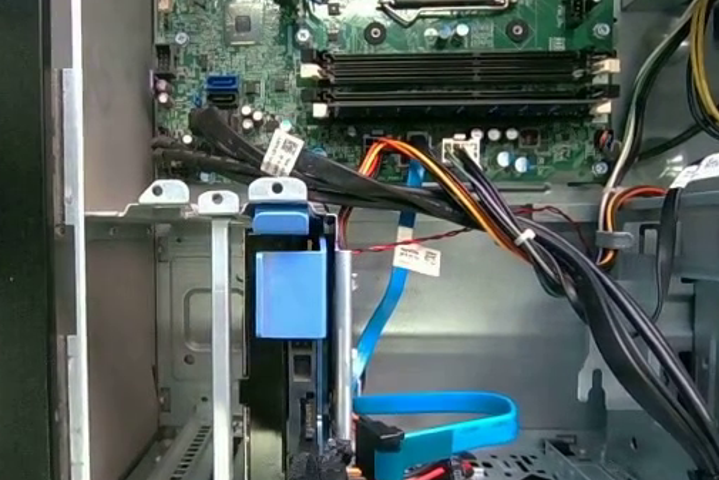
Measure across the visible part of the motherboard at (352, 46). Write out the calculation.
True size ≈ 23.9 cm
Endpoints: (157, 46), (614, 46)
Size in pixels = 614 - 157 = 457 px
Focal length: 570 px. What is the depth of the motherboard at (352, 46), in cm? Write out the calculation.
Depth = focal length * true size / size in pixels = 570 * 23.9 / 457 = 29.8 cm
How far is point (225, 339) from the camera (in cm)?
17.4
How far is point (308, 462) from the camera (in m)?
0.166
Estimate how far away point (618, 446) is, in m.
0.294
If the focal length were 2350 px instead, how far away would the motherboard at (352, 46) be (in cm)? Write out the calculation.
Depth = focal length * true size / size in pixels = 2350 * 23.9 / 457 = 122.9 cm
